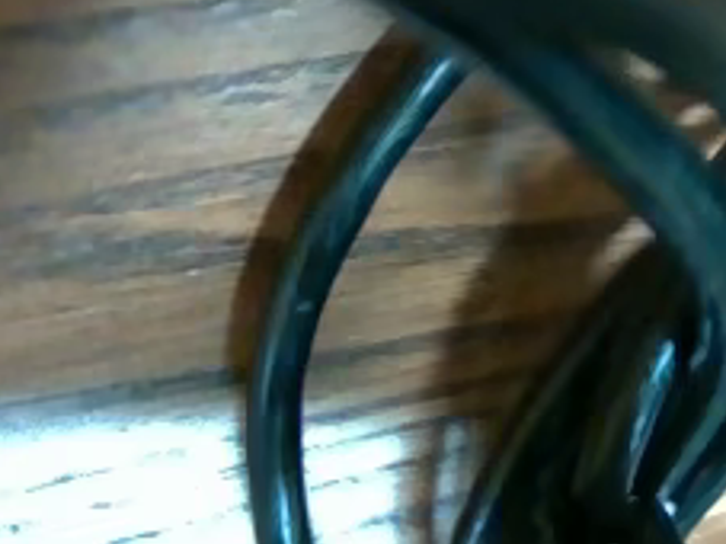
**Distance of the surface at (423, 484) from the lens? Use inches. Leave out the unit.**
4.3

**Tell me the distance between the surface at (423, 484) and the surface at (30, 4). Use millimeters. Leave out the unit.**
59

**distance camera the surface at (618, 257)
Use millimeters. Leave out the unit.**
101

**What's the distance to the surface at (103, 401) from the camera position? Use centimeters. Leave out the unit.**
9.3

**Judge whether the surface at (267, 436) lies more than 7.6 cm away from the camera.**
yep

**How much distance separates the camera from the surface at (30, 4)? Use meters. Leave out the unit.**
0.076

